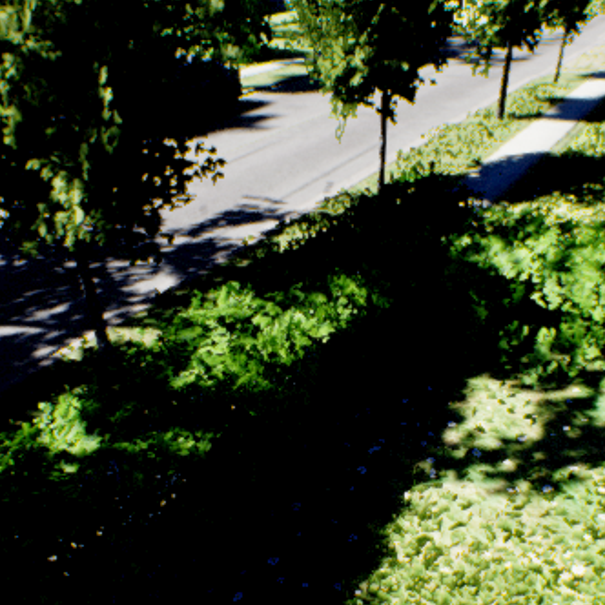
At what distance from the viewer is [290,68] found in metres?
29.0

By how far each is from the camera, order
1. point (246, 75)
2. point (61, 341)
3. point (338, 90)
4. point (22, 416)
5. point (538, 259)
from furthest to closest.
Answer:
point (246, 75) → point (338, 90) → point (61, 341) → point (22, 416) → point (538, 259)

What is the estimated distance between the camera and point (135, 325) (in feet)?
27.6

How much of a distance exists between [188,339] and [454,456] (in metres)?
2.82

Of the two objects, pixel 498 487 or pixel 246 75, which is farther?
pixel 246 75

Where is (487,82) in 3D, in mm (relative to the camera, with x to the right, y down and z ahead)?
(7437, -8415, 25114)

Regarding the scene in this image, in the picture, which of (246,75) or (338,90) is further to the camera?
(246,75)

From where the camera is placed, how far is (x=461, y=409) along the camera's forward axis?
624cm

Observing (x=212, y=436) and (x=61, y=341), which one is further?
(x=61, y=341)

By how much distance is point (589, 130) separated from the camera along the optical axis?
17.5m

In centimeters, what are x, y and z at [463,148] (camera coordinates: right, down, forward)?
(426, -384, 1617)

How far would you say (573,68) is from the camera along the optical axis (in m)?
27.3

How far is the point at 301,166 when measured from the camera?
1553cm

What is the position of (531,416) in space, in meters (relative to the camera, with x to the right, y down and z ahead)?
(2.40, 1.22, 5.92)

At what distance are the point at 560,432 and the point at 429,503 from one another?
1709 millimetres

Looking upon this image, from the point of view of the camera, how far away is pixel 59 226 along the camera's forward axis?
513 centimetres

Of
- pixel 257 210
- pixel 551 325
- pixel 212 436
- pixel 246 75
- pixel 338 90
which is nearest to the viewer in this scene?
pixel 212 436

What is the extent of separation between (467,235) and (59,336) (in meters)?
5.71

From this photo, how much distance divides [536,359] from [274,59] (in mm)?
29135

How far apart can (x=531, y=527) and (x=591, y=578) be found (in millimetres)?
646

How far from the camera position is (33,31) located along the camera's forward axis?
4.61 metres

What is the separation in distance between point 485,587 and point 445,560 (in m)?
0.37

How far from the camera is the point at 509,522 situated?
4594mm
